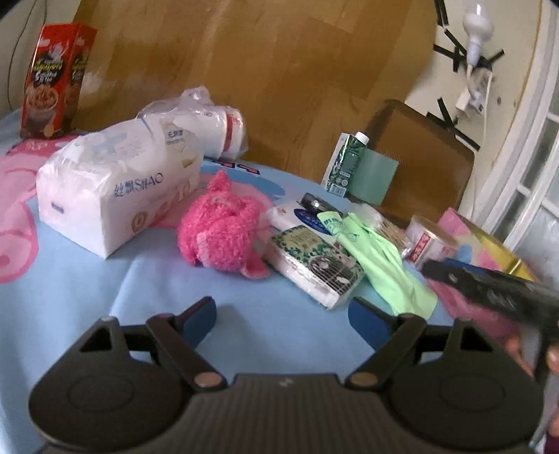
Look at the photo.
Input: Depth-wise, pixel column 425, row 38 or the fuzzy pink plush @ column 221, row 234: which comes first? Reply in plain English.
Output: The fuzzy pink plush @ column 221, row 234 is nearer.
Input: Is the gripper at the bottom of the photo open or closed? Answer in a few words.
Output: It is open.
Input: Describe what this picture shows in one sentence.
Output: A black gripper is in front of a table with a blue and pink covering, on which sit a fuzzy pink object, white plastic-wrapped packs, a light green cloth and several small packages.
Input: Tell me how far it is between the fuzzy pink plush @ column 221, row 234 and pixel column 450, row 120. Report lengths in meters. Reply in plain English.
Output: roughly 0.61 meters
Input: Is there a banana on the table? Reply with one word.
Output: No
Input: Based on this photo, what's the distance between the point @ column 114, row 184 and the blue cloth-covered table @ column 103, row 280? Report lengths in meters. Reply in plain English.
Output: It comes to 0.06 meters.
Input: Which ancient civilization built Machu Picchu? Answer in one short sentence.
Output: The Inca built Machu Picchu.
